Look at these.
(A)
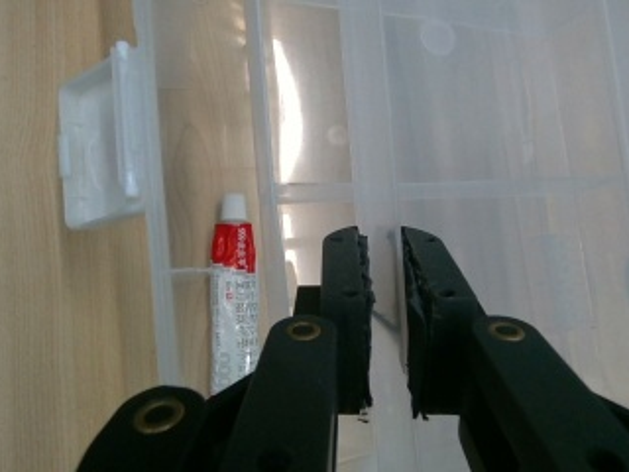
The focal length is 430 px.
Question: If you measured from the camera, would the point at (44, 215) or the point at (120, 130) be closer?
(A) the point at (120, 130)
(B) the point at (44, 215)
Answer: A

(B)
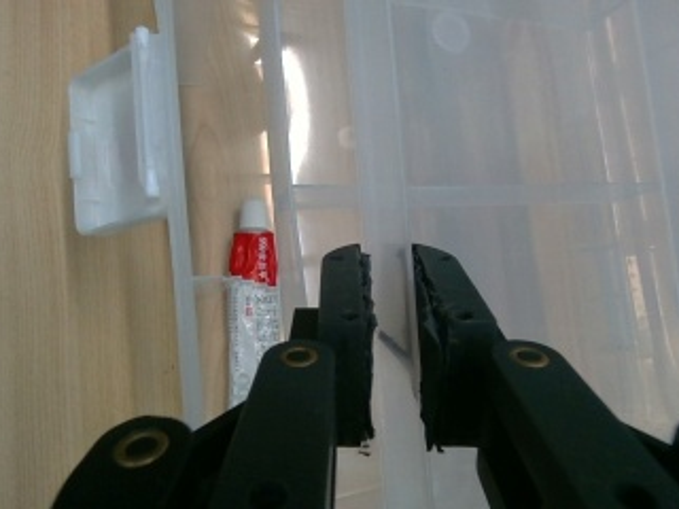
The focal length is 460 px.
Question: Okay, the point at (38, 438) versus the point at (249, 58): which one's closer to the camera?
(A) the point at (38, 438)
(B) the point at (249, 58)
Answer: A

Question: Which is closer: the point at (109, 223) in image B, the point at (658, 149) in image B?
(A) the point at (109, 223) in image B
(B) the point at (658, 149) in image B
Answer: A

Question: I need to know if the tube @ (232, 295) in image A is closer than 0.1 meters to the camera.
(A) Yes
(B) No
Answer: B

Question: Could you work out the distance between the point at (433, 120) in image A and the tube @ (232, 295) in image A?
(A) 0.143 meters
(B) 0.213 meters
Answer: A

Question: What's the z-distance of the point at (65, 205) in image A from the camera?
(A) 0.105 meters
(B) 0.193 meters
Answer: B

